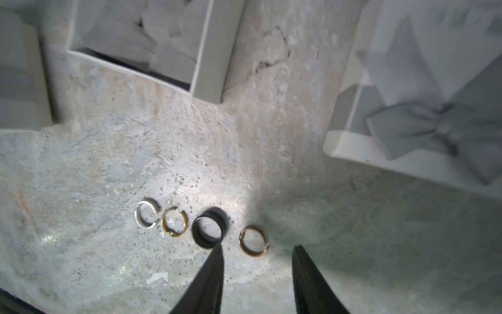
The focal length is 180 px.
From the grey ribbon bow at pixel (462,122), is the gripper toward the right or left edge of the image?
Left.
Can you tell me if the grey ribbon bow at pixel (462,122) is right or left of the box at pixel (223,14) in this shot?
Right.
In the picture, does the path from the box at pixel (223,14) to the grey ribbon bow at pixel (462,122) go down or up?
Down.
